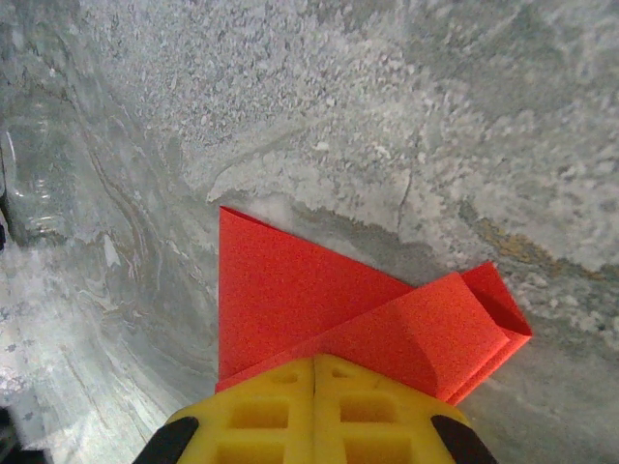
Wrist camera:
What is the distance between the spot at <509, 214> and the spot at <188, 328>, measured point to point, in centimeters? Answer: About 12.6 centimeters
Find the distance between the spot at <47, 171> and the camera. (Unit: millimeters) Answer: About 266 millimeters
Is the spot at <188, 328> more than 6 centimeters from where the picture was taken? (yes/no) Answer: Yes
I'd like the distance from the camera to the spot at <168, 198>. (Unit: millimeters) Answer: About 139 millimeters
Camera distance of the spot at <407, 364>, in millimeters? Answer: About 74 millimeters
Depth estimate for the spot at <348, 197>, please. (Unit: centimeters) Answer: About 8.0 centimeters
